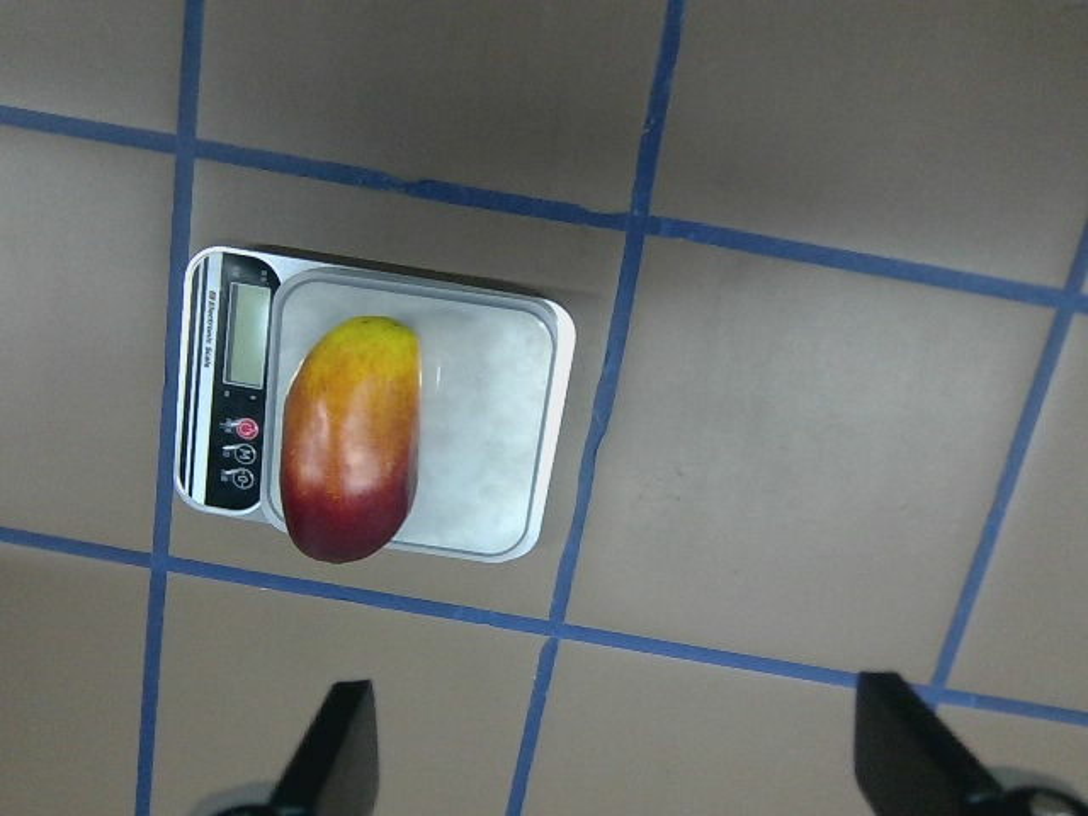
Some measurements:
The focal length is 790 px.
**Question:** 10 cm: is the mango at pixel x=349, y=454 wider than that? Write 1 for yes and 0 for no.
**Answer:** 0

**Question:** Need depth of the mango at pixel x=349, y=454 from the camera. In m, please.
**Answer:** 0.365 m.

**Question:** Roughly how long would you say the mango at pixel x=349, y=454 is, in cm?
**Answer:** 12.0 cm.

